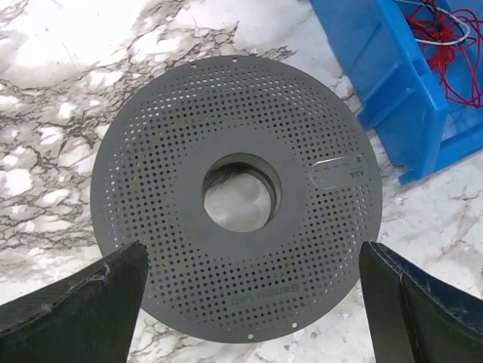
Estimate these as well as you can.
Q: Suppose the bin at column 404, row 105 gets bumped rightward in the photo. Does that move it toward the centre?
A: No.
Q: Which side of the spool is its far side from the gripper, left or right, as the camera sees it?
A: Left.
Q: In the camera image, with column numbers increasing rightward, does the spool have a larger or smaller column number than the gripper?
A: Smaller.
